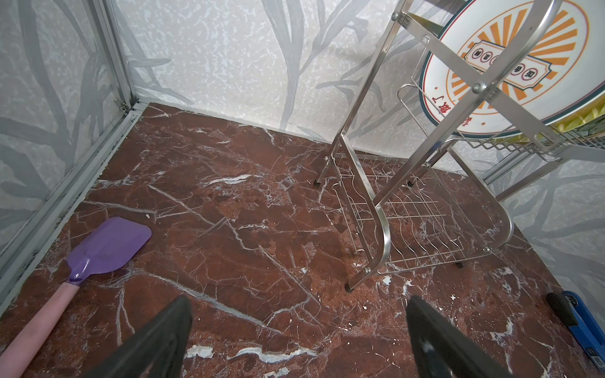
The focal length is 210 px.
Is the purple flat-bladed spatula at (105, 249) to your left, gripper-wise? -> yes
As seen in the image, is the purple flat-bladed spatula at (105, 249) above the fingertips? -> yes
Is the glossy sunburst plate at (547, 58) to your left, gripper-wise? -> no
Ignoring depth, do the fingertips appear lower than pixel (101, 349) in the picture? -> no
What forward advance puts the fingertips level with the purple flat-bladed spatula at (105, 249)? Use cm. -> 16.9
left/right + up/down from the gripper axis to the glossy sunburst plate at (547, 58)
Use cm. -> 24.5 right, then 10.1 up
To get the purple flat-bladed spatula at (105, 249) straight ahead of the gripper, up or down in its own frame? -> down
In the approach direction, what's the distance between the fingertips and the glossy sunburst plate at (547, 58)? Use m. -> 0.175
